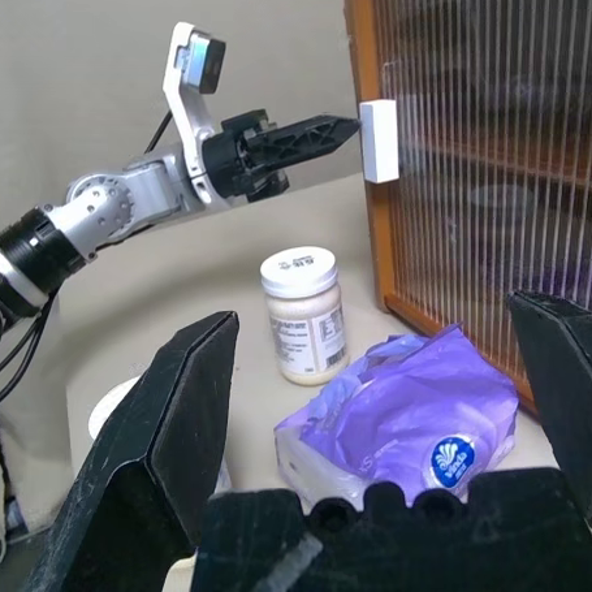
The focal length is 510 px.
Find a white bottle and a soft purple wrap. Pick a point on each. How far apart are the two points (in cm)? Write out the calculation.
White bottle: pixel (299, 279), depth: about 34.7 cm
Soft purple wrap: pixel (401, 417), depth: about 25.7 cm
Difference in the image plane: about 8.8 cm
Depth difference = 34.7 - 25.7 = 9.0 cm
Distance = sqrt(difference in the image plane^2 + depth difference^2) = sqrt(8.8^2 + 9.0^2) = 12.6 cm
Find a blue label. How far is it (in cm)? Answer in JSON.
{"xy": [453, 454], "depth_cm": 25.4}
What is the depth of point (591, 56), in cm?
20.7
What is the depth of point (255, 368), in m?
0.38
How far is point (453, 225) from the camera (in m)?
0.33
